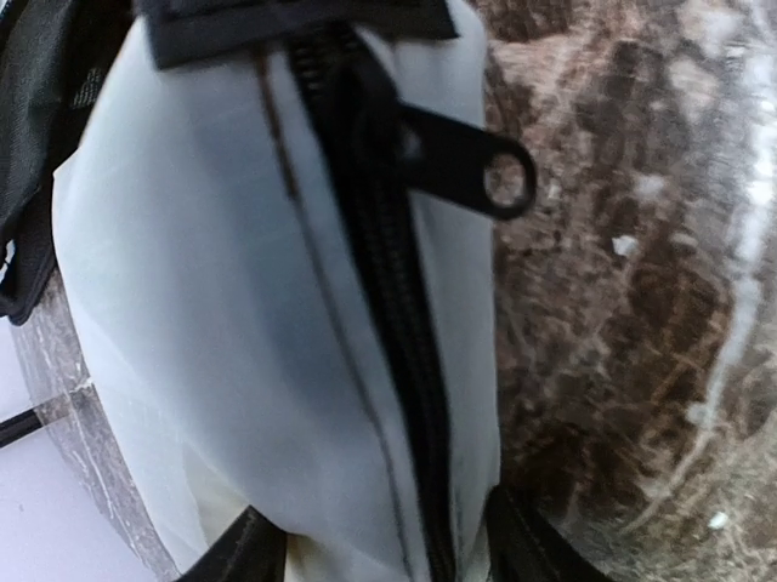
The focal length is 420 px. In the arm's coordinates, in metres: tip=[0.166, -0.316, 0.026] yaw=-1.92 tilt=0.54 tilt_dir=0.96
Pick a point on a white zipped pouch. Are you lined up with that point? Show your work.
White zipped pouch: pixel (220, 304)
Going straight down, the gripper lands at: (387, 512)
Error right in the image ≈ -0.024 m
Error up in the image ≈ 0.056 m
Image right, in the arm's axes = (cos(yaw), sin(yaw)) = (cos(-1.92), sin(-1.92)) = (-0.342, -0.940)
Image up, in the arm's axes = (-sin(yaw), cos(yaw)) = (0.940, -0.342)
Move = error right * image right + error up * image up = -0.024 * (-0.342, -0.940) + 0.056 * (0.940, -0.342) = (0.061, 0.003) m
Goal = tip + move = (0.166, -0.316) + (0.061, 0.003) = (0.227, -0.313) m
Length of the move = sqrt(0.061^2 + 0.003^2) = 0.061 m
Lined up (within 0.02 m)? 0.061 >= 0.02, so no
